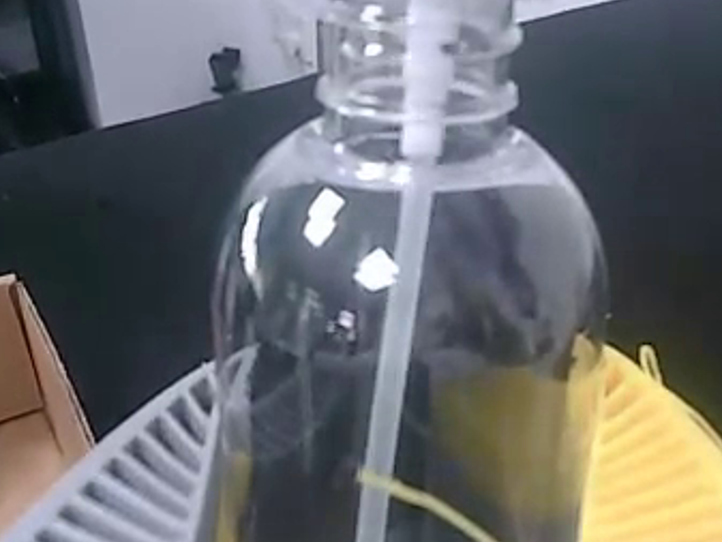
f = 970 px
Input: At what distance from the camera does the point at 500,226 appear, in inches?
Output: 3.6 in.
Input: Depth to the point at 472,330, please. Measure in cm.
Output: 9.1 cm.
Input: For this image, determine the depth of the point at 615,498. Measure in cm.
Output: 10.0 cm.
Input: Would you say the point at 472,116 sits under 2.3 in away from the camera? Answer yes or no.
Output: No.
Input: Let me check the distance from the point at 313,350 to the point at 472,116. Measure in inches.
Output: 1.1 in.
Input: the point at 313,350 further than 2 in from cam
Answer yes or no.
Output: Yes.
